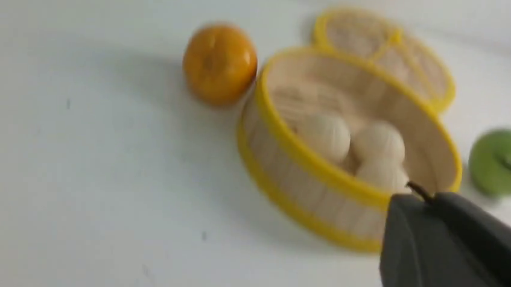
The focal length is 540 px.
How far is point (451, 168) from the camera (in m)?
0.55
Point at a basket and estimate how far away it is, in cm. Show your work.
Pixel: (352, 31)
Endpoints: (321, 14), (455, 90)
Size in pixels = √((455 − 321)² + (90 − 14)²) = 154 px
Actual size ≈ 22.3 cm
Distance from the camera = focal length × actual size ÷ size in pixels = 540 × 22.3 ÷ 154 = 78.2 cm
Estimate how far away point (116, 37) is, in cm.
64.4
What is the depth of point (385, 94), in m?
0.64
